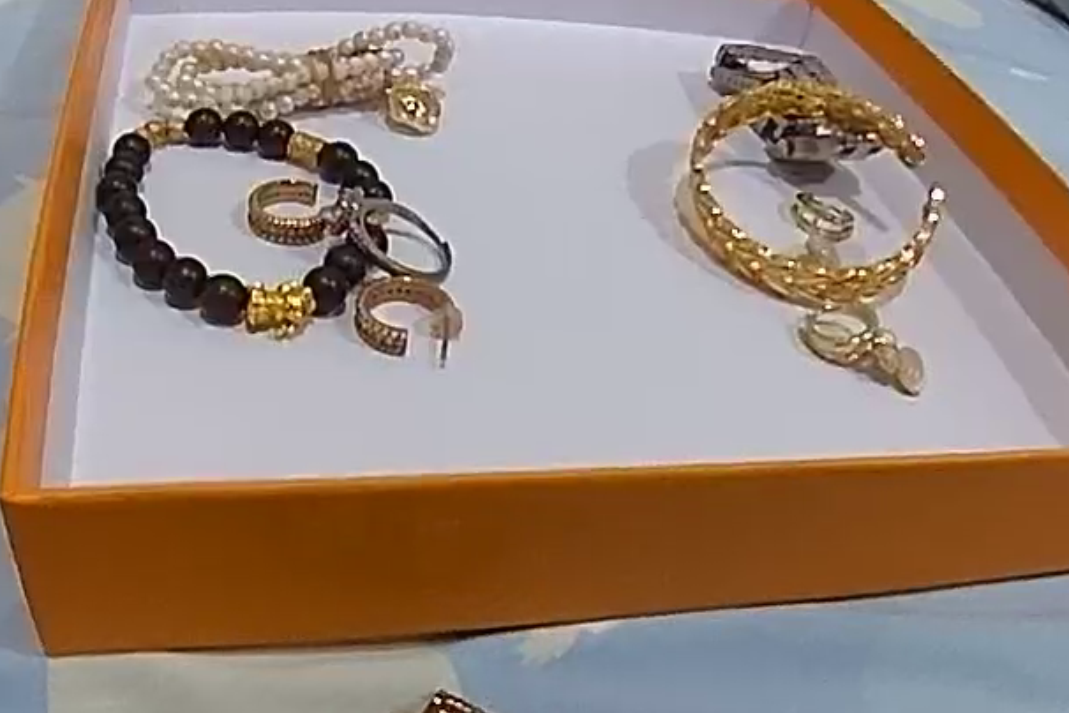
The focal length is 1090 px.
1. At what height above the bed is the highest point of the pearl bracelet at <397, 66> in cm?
1.5 cm
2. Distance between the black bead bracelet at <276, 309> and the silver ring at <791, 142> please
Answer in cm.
13.8 cm
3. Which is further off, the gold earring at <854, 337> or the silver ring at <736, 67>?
the silver ring
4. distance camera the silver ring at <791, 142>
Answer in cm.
24.1 cm
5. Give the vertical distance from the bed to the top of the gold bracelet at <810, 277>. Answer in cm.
2.3 cm
